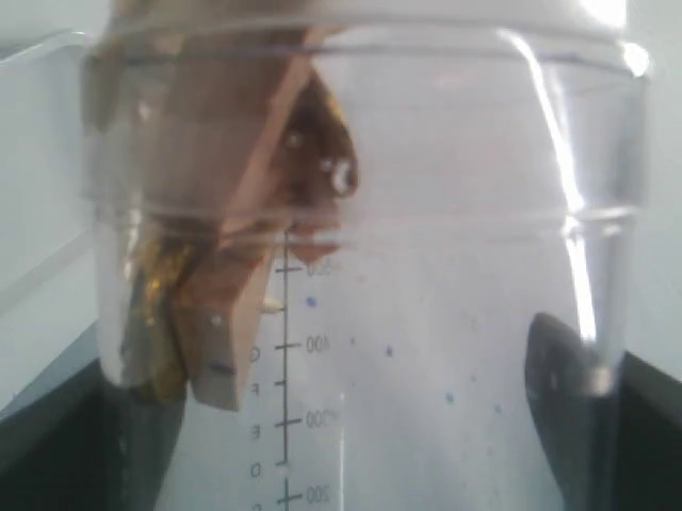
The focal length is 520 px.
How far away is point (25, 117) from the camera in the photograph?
28.1 cm

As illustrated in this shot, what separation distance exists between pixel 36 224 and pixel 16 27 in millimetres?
140

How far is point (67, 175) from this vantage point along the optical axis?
0.334 metres

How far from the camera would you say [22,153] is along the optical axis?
11.61 inches

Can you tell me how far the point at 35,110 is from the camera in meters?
0.283

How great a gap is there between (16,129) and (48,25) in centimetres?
6.1

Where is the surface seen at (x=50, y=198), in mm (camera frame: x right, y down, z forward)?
(-183, -21, 334)

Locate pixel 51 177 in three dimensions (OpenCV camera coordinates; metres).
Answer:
(-0.176, -0.033, 0.324)

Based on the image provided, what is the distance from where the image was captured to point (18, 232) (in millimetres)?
330

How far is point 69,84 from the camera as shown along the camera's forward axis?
29.1 cm

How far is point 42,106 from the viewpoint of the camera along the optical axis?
286 mm

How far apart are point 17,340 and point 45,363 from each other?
2.56 inches

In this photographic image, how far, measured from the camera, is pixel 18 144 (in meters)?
0.288

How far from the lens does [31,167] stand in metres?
0.306

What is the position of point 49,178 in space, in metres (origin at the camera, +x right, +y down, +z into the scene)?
(-0.177, -0.033, 0.324)
